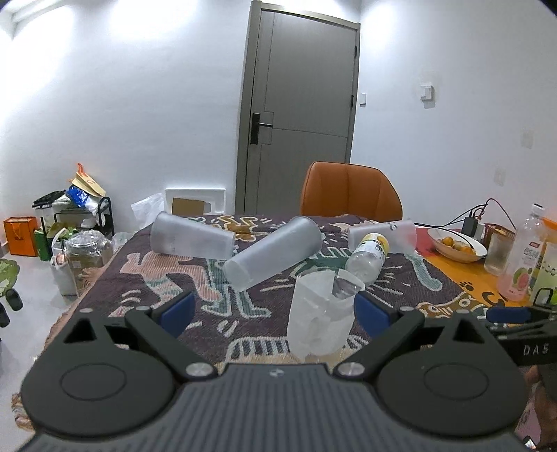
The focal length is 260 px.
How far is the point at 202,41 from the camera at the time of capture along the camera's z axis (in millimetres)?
1428

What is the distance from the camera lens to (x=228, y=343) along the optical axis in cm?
28.8

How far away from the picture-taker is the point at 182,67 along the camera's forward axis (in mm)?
1474

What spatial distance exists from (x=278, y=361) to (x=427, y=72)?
147.7 centimetres

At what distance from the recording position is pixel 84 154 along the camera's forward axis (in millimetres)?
1517

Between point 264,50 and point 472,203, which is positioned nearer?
point 472,203

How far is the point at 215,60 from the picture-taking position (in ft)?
4.945

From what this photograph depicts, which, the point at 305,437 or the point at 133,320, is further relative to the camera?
the point at 133,320

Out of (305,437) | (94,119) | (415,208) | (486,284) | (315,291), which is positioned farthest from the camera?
(94,119)

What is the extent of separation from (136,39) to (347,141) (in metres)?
1.853

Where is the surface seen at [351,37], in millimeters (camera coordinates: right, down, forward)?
(615, -1588, 1603)

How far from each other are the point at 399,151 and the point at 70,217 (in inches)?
92.86

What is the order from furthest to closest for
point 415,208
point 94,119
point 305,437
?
1. point 94,119
2. point 415,208
3. point 305,437

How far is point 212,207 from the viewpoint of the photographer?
1.888 m

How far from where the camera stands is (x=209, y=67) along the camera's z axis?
4.987 feet

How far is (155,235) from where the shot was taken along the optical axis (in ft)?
1.428

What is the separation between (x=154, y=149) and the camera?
1654mm

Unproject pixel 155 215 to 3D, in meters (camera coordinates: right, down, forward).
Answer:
(-0.818, -0.114, 1.626)

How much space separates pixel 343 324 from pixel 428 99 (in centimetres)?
132.0

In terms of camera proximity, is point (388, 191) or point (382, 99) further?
point (382, 99)

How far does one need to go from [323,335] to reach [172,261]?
0.321 metres

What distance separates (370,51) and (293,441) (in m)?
2.123

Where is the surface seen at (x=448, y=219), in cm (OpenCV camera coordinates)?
(80.9, -6.0, 102.0)
